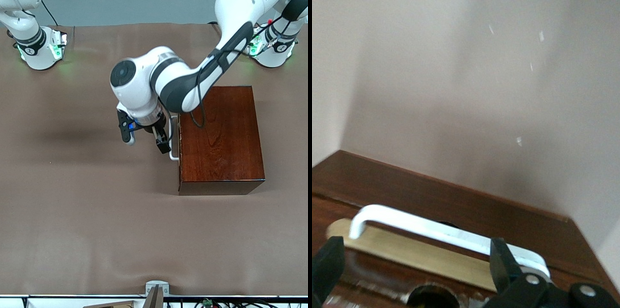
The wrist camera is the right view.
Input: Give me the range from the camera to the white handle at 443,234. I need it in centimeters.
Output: 19.8
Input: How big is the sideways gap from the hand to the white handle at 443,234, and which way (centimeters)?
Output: 1.9 right
